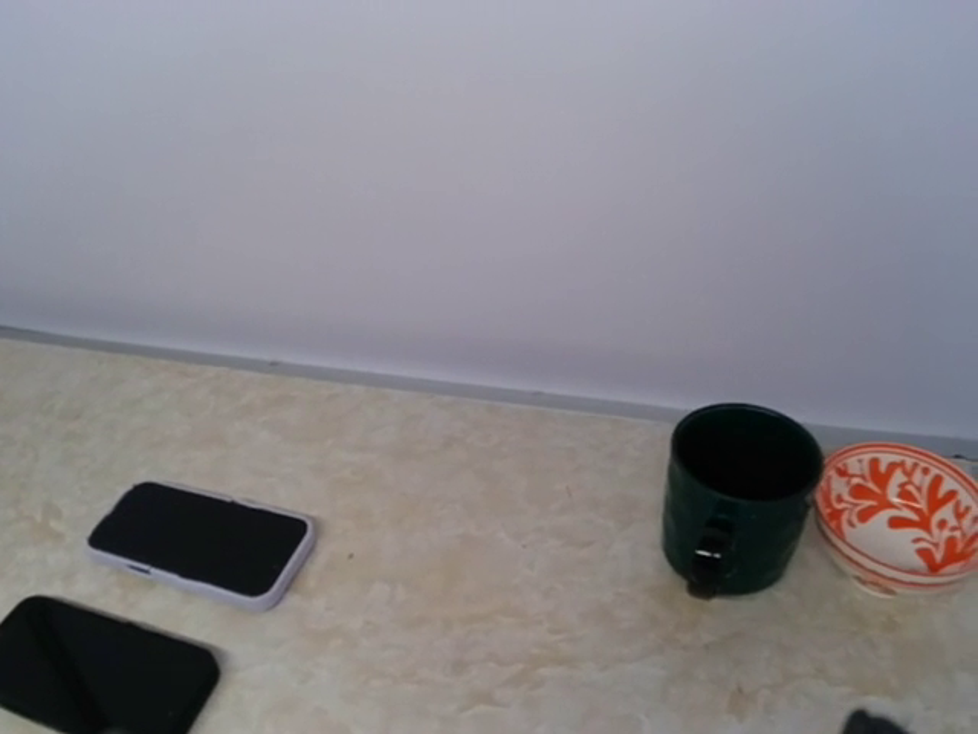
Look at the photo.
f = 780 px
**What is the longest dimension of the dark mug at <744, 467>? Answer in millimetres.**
114 mm.

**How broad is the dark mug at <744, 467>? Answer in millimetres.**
79 mm.

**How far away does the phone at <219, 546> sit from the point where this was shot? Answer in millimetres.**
481 mm.

